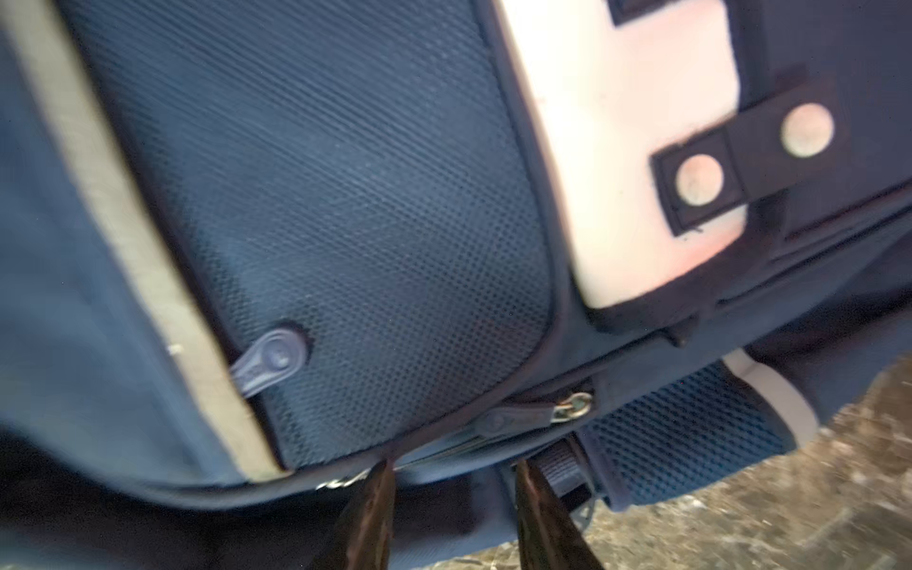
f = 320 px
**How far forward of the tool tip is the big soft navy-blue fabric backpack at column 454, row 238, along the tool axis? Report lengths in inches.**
0.8 inches.

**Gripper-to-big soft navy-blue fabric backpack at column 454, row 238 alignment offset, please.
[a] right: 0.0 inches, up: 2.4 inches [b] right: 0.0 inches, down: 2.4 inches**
[a]

